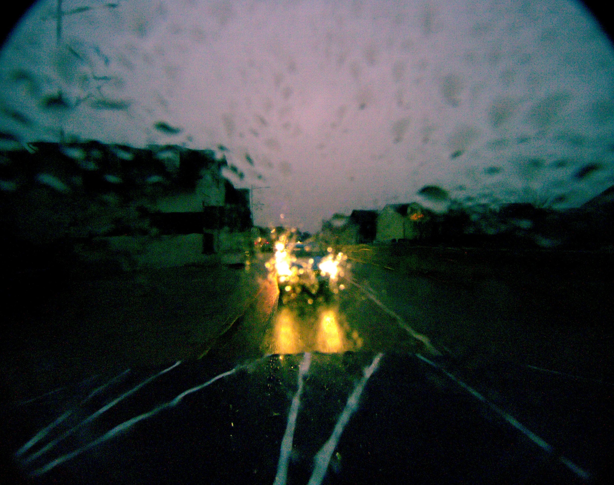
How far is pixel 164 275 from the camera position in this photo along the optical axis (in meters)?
11.0

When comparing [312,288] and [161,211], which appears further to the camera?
[161,211]

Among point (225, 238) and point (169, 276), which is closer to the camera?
point (169, 276)

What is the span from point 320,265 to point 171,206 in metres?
15.3

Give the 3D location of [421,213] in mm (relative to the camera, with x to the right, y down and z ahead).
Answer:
(22874, -6302, 43719)

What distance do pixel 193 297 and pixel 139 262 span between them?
31.6ft

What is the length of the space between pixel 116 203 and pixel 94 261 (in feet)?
18.6

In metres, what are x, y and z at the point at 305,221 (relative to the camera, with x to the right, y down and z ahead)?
(-0.09, -0.69, 6.46)

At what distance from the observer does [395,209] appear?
45.3 metres

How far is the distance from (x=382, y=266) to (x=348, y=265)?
7.92 ft

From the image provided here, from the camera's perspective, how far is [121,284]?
27.9 ft

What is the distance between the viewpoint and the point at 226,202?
25.2 meters

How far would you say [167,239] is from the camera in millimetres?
13671

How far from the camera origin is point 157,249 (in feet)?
44.6

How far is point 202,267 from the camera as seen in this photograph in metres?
14.0

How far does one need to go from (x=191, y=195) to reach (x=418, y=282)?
54.5ft

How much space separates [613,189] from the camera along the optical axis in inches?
1033

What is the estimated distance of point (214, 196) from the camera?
841 inches

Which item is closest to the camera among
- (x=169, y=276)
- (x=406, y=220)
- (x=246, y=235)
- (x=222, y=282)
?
(x=222, y=282)

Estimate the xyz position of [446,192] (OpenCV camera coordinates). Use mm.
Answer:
(23671, -8952, 36934)

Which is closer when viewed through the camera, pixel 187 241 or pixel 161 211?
pixel 187 241

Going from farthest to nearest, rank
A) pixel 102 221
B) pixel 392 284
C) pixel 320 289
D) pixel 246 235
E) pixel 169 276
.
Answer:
1. pixel 246 235
2. pixel 102 221
3. pixel 169 276
4. pixel 392 284
5. pixel 320 289

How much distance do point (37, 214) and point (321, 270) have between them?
2261 cm
